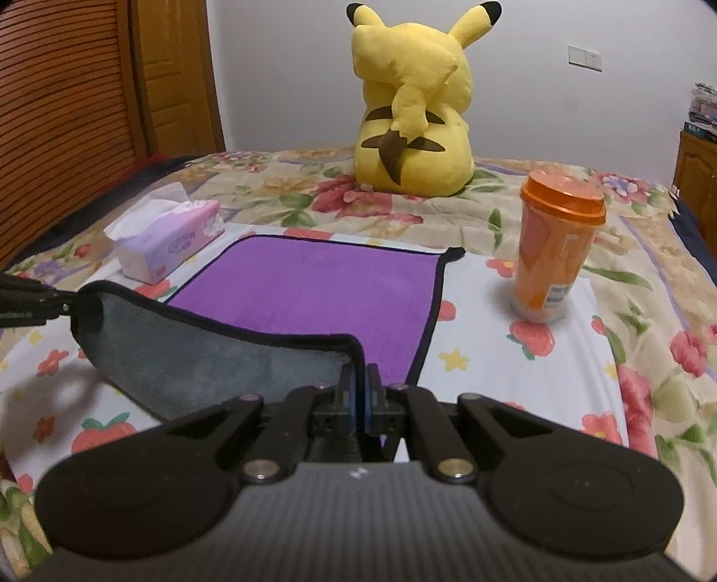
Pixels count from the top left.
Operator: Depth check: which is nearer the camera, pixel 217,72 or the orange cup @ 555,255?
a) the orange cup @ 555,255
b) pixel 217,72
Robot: a
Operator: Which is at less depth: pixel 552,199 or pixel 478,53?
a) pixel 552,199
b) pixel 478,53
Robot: a
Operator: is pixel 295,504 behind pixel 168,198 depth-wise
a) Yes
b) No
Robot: b
